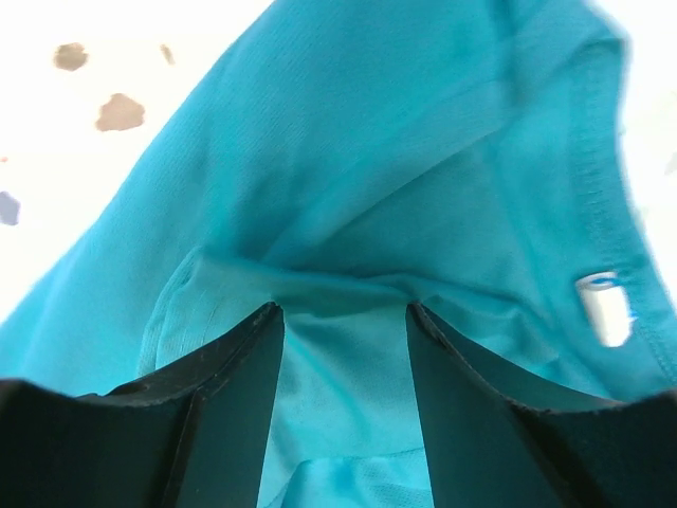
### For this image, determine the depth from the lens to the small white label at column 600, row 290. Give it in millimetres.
Around 144 millimetres.

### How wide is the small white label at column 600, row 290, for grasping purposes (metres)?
Around 0.014 metres.

